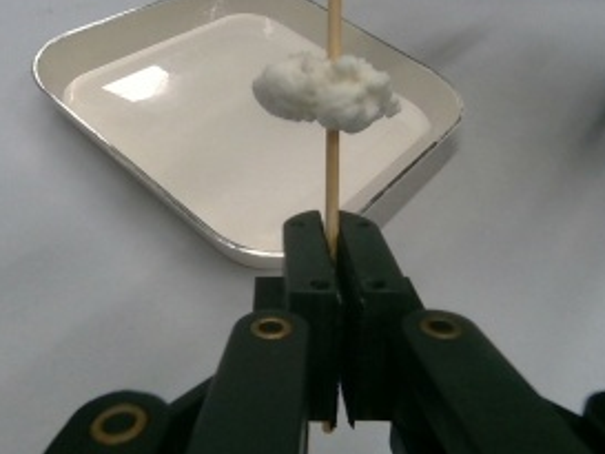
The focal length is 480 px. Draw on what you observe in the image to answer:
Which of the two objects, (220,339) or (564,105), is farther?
(564,105)

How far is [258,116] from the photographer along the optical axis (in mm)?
216

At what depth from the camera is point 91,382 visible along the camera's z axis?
132 millimetres

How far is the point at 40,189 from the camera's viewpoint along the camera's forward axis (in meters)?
0.169

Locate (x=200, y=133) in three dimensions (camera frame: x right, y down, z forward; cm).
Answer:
(-4.4, -4.0, 20.1)

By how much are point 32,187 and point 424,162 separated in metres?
0.164

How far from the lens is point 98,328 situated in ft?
0.466

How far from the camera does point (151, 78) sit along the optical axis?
0.218m

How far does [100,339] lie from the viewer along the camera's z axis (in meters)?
0.140

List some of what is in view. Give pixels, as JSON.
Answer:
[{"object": "thin wooden skewer", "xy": [333, 160]}]

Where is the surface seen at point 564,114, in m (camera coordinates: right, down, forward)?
(0.144, -0.063, 0.272)

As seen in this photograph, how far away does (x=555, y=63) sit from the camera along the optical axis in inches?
12.22

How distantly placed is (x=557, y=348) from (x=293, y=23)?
20.4cm

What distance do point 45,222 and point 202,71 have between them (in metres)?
0.108

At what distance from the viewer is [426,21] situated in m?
0.314

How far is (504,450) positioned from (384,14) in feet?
1.003

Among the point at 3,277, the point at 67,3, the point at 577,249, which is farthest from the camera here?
the point at 67,3

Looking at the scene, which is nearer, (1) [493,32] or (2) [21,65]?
(2) [21,65]
